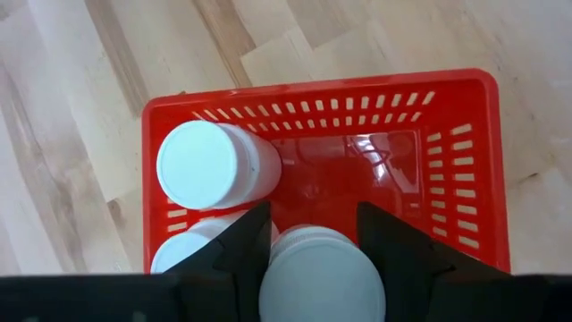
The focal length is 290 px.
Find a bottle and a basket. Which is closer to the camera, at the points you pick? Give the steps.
Bottle: at (323, 277), depth ≈ 7.5 cm
Basket: at (465, 179), depth ≈ 12.8 cm
Comparison: 7.5 < 12.8
Closer to the camera: bottle
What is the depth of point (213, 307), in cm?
4.6
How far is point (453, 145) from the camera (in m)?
0.14
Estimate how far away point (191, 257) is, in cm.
6.5
